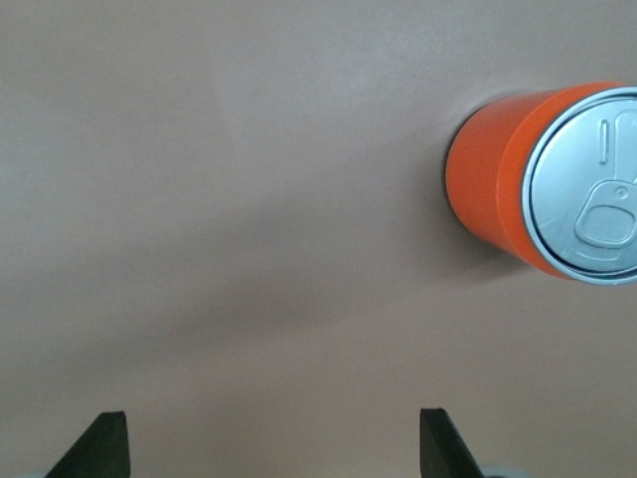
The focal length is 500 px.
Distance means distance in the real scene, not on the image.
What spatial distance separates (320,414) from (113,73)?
0.506 meters

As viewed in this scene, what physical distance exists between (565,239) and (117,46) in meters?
0.519

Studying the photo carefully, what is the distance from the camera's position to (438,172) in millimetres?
610

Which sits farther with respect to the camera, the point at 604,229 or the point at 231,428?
the point at 231,428

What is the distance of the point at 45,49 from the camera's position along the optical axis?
56.9 centimetres

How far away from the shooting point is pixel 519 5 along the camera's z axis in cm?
57.0

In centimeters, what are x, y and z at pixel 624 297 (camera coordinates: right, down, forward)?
(39.7, 7.6, 64.8)

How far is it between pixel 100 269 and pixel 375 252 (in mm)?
350

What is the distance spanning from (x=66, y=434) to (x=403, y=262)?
0.516 metres

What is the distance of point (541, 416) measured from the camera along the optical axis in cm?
68.2

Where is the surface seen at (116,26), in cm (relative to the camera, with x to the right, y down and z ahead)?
(-23.4, -24.6, 56.6)

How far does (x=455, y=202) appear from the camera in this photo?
58.5cm

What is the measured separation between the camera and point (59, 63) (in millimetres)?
573

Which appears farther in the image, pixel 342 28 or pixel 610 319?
pixel 610 319

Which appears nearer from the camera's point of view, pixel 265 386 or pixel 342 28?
pixel 342 28

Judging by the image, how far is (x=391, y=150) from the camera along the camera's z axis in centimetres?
60.3

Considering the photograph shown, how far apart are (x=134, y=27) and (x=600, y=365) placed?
2.387 feet

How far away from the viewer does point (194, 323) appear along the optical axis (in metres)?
0.644

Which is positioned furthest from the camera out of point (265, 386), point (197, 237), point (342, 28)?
point (265, 386)

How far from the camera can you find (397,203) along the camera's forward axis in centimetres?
61.7

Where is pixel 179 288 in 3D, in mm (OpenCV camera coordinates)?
(-179, 63, 634)

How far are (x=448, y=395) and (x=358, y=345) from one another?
5.63 inches

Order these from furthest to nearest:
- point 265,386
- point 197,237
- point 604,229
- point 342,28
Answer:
1. point 265,386
2. point 197,237
3. point 342,28
4. point 604,229
